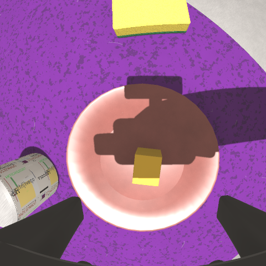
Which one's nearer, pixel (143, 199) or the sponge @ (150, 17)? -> the sponge @ (150, 17)
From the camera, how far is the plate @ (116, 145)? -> 23.4 centimeters
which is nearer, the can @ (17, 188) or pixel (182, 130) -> the can @ (17, 188)
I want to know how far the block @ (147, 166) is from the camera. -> 19.0 centimeters
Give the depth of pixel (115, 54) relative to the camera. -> 22.4 centimeters
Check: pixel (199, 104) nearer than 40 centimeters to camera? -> yes
